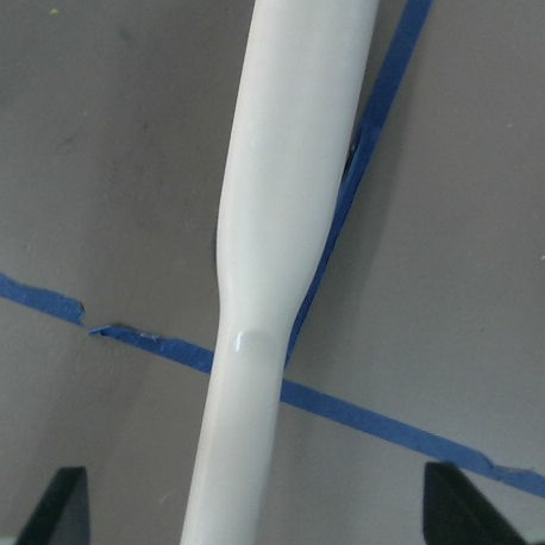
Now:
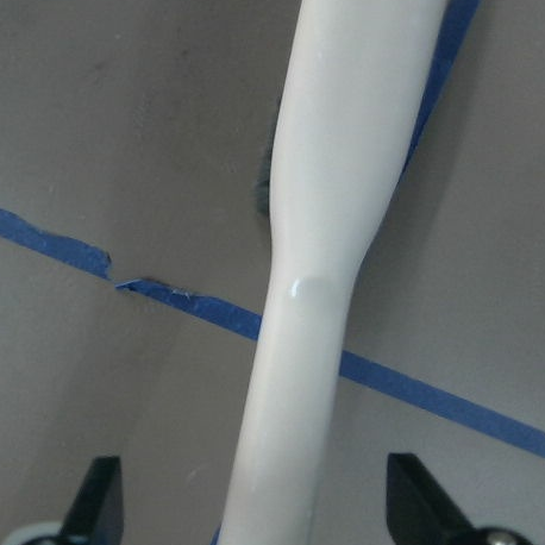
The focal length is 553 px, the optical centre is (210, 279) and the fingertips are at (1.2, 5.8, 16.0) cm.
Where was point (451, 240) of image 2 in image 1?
[387, 284]
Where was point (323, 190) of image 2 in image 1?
[259, 256]
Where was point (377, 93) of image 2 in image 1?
[303, 173]
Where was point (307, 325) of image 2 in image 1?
[248, 373]
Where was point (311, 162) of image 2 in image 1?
[249, 232]
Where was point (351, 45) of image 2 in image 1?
[279, 135]
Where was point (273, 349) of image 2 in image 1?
[219, 394]
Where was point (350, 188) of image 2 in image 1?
[282, 254]
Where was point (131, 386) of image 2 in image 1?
[105, 420]
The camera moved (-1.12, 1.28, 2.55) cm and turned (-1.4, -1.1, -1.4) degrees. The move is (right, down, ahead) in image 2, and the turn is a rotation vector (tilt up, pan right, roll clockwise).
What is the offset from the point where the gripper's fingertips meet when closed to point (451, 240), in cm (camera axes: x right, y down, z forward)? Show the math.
Match in image 1: (387, 284)
Lens distortion: small
Corrected for the turn = (387, 284) rotated by (1.4, 1.1, 1.4) degrees = (399, 275)
Shift in x = 399 − 451 = -52 px
Pixels from centre = 399 − 210 = 189 px
Depth = (focal length × move right − pixels from centre × move ahead) ÷ shift = (553 × (-1.12) − 189 × 2.55) ÷ (-52) = (-619.36 − 481.95) ÷ (-52) = -1101.31 ÷ (-52) = 21.2 cm
Right of the camera = (x − centre x) × depth ÷ focal length = (451 − 210) × 21.2 ÷ 553 = 9.2 cm
Down from the camera = (y − centre y) × depth ÷ focal length = (240 − 279) × 21.2 ÷ 553 = -1.5 cm
From the fingertips = (right, down, depth) − fingertips = (9.2, -1.5, 21.2) − (1.2, 5.8, 16.0) = (8.0, -7.3, 5.2) cm
Between the fingers? no
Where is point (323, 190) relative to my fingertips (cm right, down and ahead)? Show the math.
Match in image 1: (259, 256)
Lens distortion: small
Corrected for the turn = (259, 256) rotated by (1.4, 1.1, 1.4) degrees = (271, 244)
Shift in y = 244 − 190 = 54 px
Pixels from centre = 244 − 279 = -35 px
Depth = (focal length × move down − pixels from centre × move ahead) ÷ shift = (553 × 1.28 − (-35) × 2.55) ÷ 54 = (707.84 − (-89.25)) ÷ 54 = 797.09 ÷ 54 = 14.8 cm
Right of the camera = (x − centre x) × depth ÷ focal length = (323 − 210) × 14.8 ÷ 553 = 3.0 cm
Down from the camera = (y − centre y) × depth ÷ focal length = (190 − 279) × 14.8 ÷ 553 = -2.4 cm
From the fingertips = (right, down, depth) − fingertips = (3.0, -2.4, 14.8) − (1.2, 5.8, 16.0) = (1.8, -8.2, -1.2) cm
Between the fingers? no
